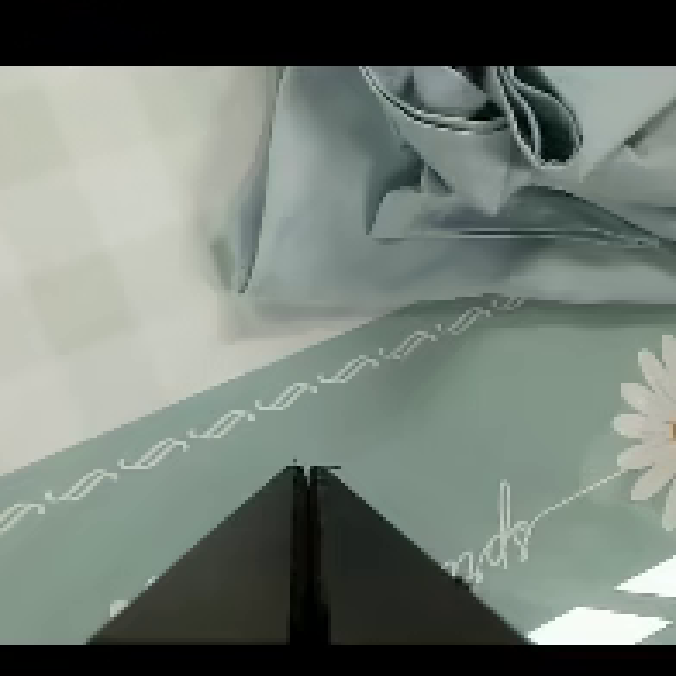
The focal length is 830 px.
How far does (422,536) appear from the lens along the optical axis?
415 mm

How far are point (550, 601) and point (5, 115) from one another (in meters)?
0.358

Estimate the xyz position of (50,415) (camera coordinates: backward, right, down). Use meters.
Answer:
(-0.358, -0.126, 0.034)

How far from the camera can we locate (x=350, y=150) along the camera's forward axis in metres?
0.413

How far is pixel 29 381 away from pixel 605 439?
0.990 feet

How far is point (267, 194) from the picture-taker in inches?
15.66

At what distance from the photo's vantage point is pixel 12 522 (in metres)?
0.349

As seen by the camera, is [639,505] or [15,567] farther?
[639,505]

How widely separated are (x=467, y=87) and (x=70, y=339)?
0.211 meters

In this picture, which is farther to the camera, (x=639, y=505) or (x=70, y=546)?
(x=639, y=505)

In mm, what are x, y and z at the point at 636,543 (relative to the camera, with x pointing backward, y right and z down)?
(-461, 166, 114)

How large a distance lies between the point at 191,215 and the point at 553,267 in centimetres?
19.7

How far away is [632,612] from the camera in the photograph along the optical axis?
457 millimetres

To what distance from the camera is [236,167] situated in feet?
1.288

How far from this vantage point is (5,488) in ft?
1.146

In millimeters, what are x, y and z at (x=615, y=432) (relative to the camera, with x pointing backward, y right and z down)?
(-461, 154, 53)

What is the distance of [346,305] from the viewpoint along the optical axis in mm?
409

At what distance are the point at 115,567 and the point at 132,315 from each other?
0.369ft

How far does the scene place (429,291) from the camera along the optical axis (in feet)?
1.394

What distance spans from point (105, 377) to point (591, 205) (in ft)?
0.881
